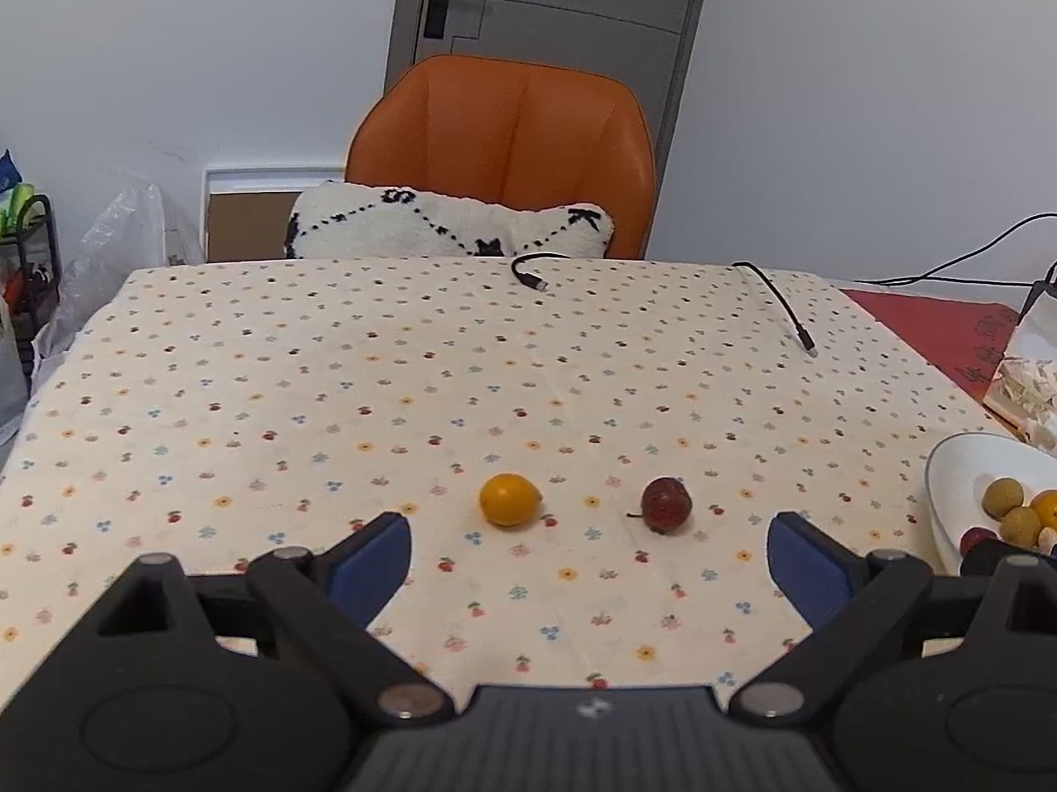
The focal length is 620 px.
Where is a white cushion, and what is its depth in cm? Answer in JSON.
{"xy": [334, 218], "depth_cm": 78.6}
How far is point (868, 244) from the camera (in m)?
1.162
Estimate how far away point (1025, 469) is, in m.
0.345
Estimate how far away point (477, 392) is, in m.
0.358
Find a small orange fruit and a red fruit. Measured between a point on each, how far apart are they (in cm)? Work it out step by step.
Small orange fruit: pixel (509, 499), depth ~ 26.5 cm
Red fruit: pixel (665, 502), depth ~ 28.0 cm
Gap in the image plane ~ 7.0 cm
Depth gap = 28.0 - 26.5 = 1.5 cm
Total distance = sqrt(gap in the image plane**2 + depth gap**2) = sqrt(7.0**2 + 1.5**2) = 7.2 cm
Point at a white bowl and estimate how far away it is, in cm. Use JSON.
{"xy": [964, 465], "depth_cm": 34.0}
